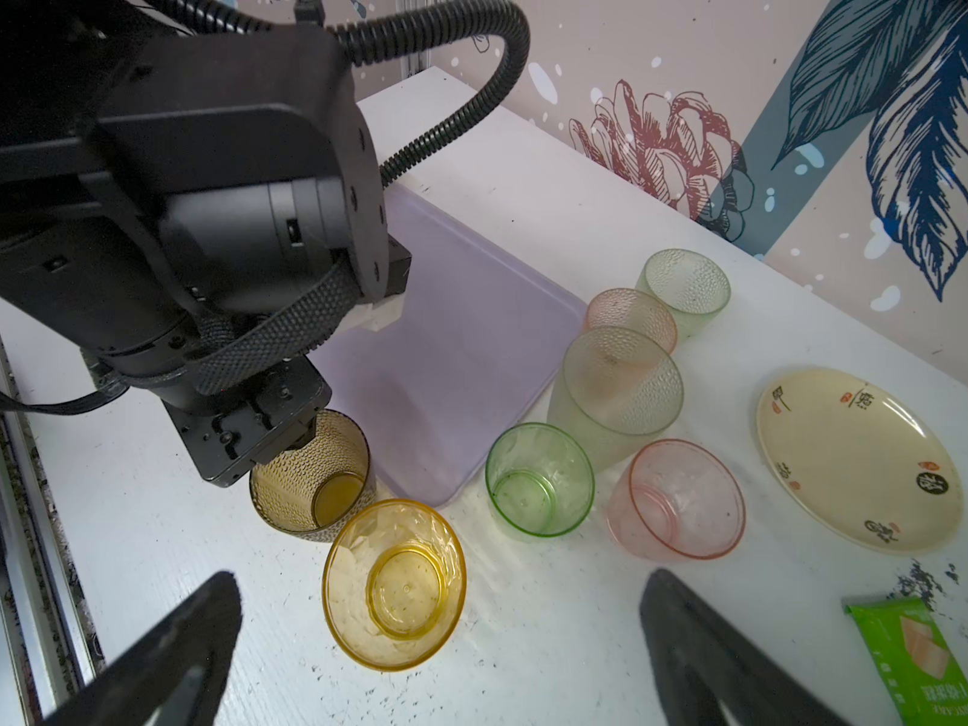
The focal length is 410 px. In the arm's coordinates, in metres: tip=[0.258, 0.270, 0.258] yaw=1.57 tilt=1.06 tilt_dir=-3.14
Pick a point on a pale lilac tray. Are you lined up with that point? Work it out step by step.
Pale lilac tray: pixel (434, 382)
Where the gripper would land if lowered vertically: (444, 622)
Error right in the image ≈ -0.008 m
Error up in the image ≈ 0.192 m
Image right, in the arm's axes = (cos(yaw), sin(yaw)) = (cos(1.57), sin(1.57)) = (0.001, 1.000)
Image up, in the arm's axes = (-sin(yaw), cos(yaw)) = (-1.000, 0.001)
Move = error right × image right + error up × image up = -0.008 × (0.001, 1.000) + 0.192 × (-1.000, 0.001) = (-0.192, -0.008) m
Target = tip + move = (0.258, 0.270) + (-0.192, -0.008) = (0.066, 0.262) m
Distance to move = √((-0.192)² + (-0.008)²) = 0.192 m
Lined up (within 0.02 m)? 0.192 ≥ 0.02, so no
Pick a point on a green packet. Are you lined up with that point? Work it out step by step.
Green packet: pixel (901, 633)
Where the gripper would land if lowered vertically: (444, 622)
Error right in the image ≈ 0.315 m
Error up in the image ≈ -0.008 m
Image right, in the arm's axes = (cos(yaw), sin(yaw)) = (cos(1.57), sin(1.57)) = (0.001, 1.000)
Image up, in the arm's axes = (-sin(yaw), cos(yaw)) = (-1.000, 0.001)
Move = error right × image right + error up × image up = 0.315 × (0.001, 1.000) + (-0.008) × (-1.000, 0.001) = (0.008, 0.315) m
Target = tip + move = (0.258, 0.270) + (0.008, 0.315) = (0.266, 0.585) m
Distance to move = √(0.008² + 0.315²) = 0.315 m
Lined up (within 0.02 m)? 0.315 ≥ 0.02, so no
